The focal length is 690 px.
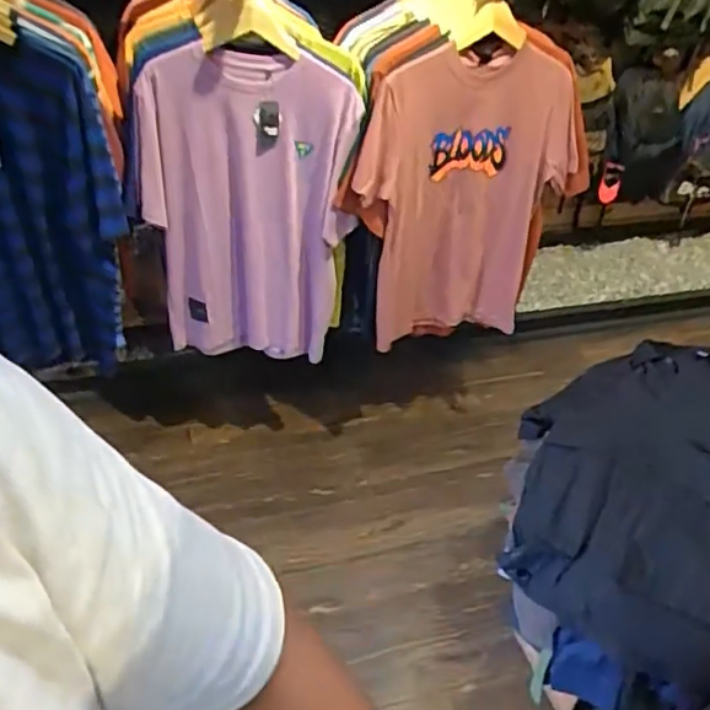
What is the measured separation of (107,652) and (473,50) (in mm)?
1285

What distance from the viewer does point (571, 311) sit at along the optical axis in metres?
2.420

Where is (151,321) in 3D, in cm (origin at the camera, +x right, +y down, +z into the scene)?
(-55.0, -9.1, 186.0)

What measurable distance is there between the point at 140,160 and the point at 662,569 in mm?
1302

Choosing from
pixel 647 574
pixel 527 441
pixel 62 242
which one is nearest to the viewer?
pixel 647 574

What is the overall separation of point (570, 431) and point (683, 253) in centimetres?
151.9

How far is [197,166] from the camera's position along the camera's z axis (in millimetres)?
1594

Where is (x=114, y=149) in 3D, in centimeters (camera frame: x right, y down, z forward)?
(-52.2, -44.8, 149.7)

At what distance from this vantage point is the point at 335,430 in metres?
2.013

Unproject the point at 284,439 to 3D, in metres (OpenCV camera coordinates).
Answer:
(-0.203, 0.242, 1.976)

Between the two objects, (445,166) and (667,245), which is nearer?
(445,166)

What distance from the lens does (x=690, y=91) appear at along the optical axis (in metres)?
2.091

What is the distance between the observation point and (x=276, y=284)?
1.657 metres

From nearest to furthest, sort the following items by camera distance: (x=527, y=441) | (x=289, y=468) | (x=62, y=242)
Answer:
(x=527, y=441), (x=62, y=242), (x=289, y=468)

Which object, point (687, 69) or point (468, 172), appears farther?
point (687, 69)

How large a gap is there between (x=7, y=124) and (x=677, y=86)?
6.270 ft

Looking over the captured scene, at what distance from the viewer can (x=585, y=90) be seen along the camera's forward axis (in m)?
2.030

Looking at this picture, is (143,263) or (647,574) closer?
(647,574)

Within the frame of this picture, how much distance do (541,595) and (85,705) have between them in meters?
1.003

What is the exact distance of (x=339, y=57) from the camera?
4.949 feet

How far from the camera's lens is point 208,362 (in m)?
2.264

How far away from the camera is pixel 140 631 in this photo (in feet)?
1.019

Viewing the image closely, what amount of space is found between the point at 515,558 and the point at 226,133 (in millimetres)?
1049
